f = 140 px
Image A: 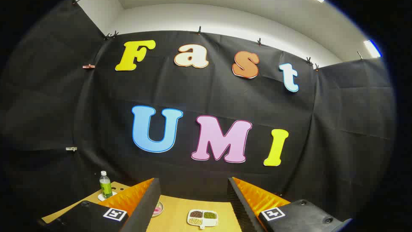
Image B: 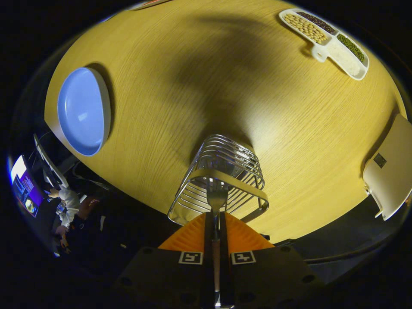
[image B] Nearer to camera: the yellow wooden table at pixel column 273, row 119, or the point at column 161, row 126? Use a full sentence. Between the yellow wooden table at pixel column 273, row 119 and the point at column 161, row 126, the one that comes first in depth is the yellow wooden table at pixel column 273, row 119.
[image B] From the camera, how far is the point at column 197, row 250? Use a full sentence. The camera sees the point at column 197, row 250 at a depth of 7.1 centimetres.
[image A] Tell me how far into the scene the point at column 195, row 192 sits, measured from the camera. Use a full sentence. In camera coordinates, the point at column 195, row 192 has a depth of 81.6 centimetres.
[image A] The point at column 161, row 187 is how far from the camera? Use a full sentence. From the look of it, the point at column 161, row 187 is 80.3 centimetres from the camera.
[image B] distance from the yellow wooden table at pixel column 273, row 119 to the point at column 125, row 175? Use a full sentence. The actual distance between the yellow wooden table at pixel column 273, row 119 and the point at column 125, row 175 is close to 30.7 centimetres.
